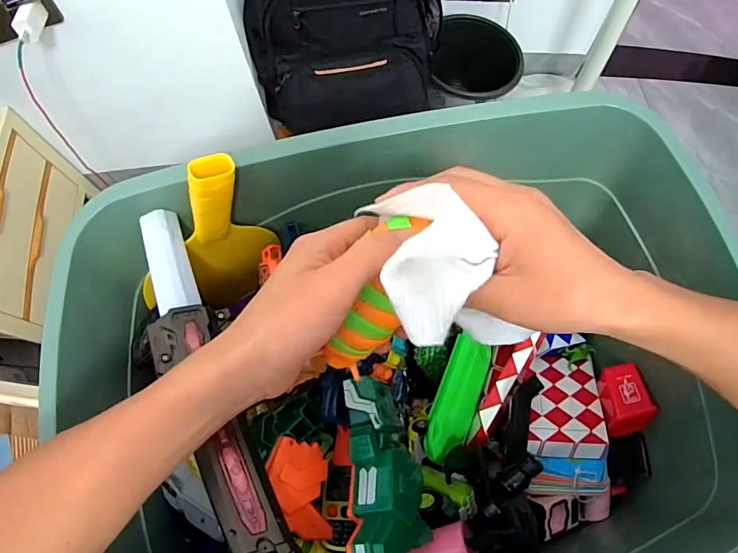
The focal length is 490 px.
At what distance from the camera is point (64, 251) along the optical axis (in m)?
0.330

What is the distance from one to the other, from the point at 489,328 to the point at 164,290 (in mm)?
226

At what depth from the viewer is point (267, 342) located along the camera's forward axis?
0.228 m

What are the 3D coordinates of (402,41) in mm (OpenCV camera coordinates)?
(58, -399, 772)

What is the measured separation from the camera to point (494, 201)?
0.250 metres

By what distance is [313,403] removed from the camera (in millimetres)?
359

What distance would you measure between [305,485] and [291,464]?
20mm

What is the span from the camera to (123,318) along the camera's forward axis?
40.0cm

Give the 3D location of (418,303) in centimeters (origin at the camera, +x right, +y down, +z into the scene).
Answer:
(2.3, 1.3, 22.7)

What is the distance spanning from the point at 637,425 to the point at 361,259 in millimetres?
348

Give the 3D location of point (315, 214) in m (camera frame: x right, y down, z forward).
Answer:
(-0.046, -0.053, 0.423)

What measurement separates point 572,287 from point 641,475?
1.006 feet

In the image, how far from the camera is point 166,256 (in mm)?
348

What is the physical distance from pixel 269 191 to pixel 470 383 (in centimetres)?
25.1

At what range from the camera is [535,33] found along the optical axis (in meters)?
0.973

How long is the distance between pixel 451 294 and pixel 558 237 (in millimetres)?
67

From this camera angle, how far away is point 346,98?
2.773 ft

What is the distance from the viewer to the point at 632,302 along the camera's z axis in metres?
0.241
